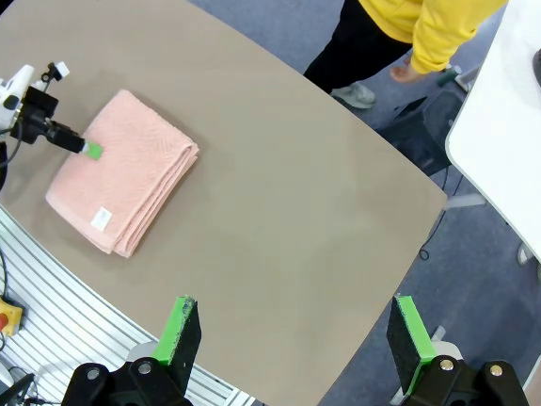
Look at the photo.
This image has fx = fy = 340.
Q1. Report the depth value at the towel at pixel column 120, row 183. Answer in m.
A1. 0.56 m

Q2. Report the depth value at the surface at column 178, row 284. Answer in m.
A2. 0.61 m

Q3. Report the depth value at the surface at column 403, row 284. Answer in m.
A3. 1.62 m

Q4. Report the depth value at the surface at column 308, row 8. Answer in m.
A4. 1.66 m

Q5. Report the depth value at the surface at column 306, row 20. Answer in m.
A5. 1.65 m

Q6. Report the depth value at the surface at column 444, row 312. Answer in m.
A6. 1.64 m

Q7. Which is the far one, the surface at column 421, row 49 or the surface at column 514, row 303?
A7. the surface at column 514, row 303

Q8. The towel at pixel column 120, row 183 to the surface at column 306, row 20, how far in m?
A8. 1.52 m

